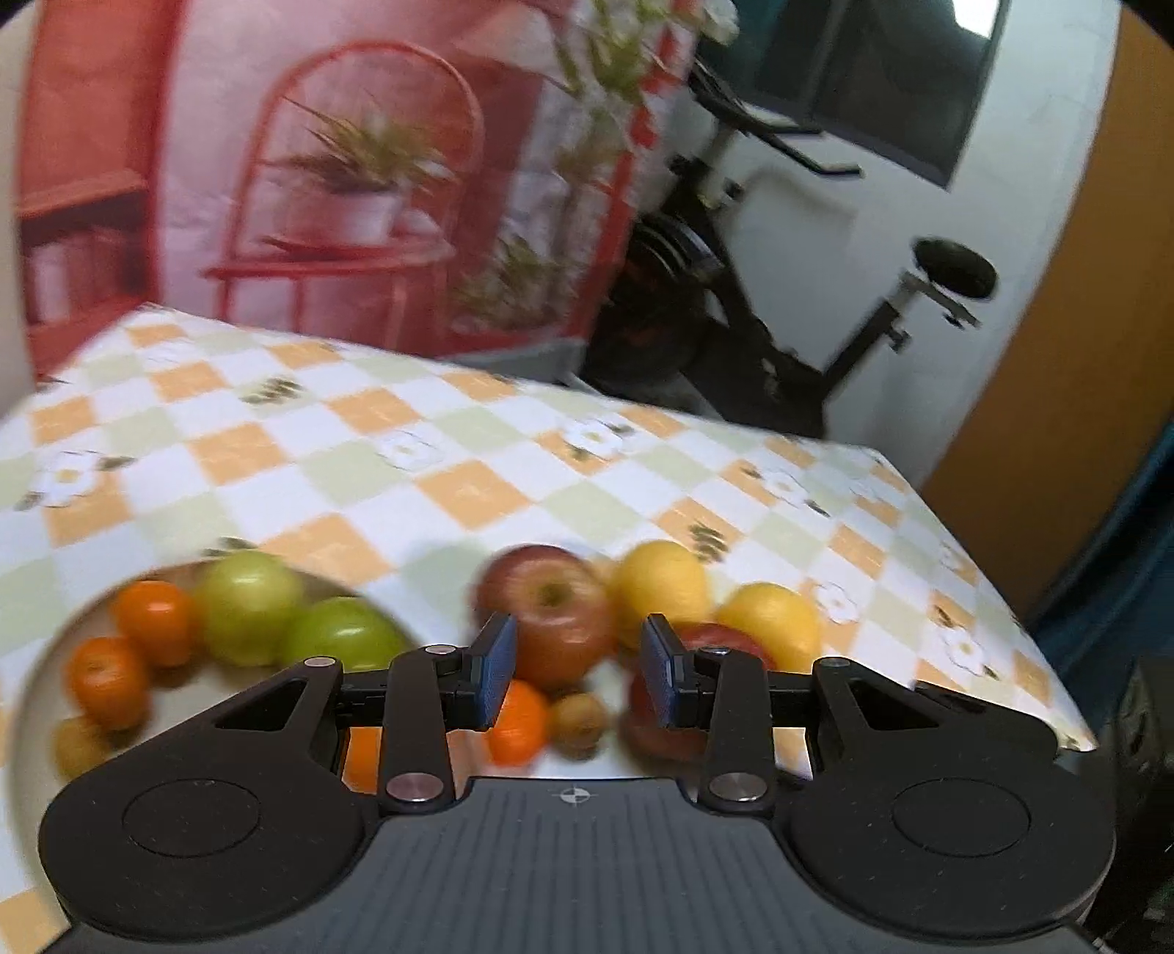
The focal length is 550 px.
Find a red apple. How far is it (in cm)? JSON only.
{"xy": [551, 613], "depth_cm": 21.9}
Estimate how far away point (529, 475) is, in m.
0.376
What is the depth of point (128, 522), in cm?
22.9
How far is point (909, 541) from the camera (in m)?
0.467
